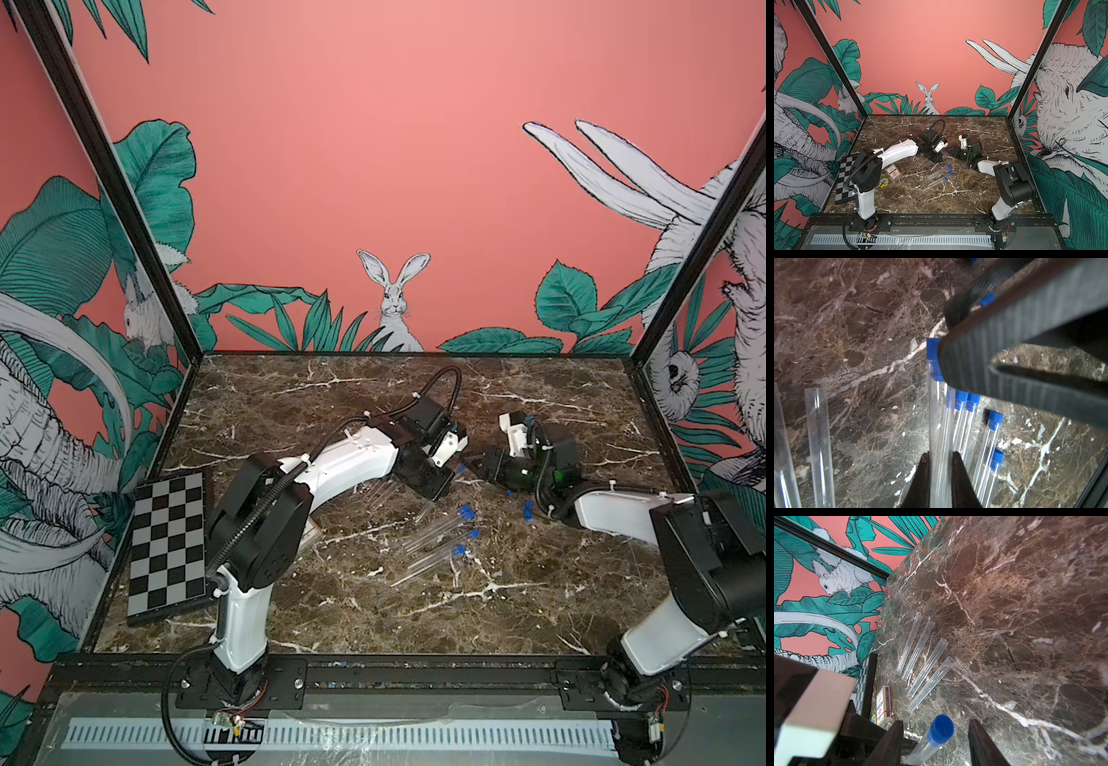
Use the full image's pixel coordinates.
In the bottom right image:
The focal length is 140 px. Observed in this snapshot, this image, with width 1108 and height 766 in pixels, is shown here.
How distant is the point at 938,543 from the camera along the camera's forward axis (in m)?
0.35

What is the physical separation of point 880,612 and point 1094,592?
68.0 centimetres

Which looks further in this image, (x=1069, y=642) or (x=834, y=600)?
(x=834, y=600)

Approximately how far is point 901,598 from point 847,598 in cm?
32.9

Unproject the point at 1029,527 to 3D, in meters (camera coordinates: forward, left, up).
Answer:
(0.176, -0.105, 0.126)

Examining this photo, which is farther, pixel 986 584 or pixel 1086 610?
pixel 986 584

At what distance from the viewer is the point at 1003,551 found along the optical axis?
198 mm

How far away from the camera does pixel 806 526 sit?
0.50 m

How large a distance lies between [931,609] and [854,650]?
1.695 ft

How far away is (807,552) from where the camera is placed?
538 mm

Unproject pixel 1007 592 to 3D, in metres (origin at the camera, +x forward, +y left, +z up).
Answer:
(0.181, -0.082, 0.057)

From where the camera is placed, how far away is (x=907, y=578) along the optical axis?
46.2cm

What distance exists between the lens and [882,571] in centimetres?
69.0

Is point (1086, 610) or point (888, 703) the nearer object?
point (1086, 610)

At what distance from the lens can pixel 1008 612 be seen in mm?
173

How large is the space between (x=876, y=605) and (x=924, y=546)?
0.41 meters

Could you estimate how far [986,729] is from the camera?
0.532 ft
